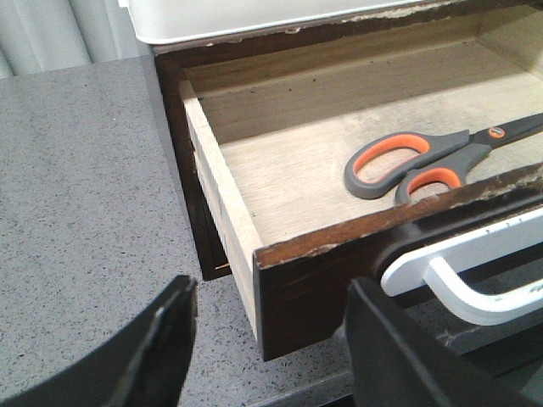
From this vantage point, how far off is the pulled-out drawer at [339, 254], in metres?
0.160 m
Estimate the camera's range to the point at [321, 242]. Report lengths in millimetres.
156 mm
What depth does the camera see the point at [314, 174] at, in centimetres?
29.4 cm
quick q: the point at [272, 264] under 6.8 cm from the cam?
No
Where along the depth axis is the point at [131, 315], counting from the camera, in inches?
13.8 in
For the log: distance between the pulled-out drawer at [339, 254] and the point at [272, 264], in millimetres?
28 mm
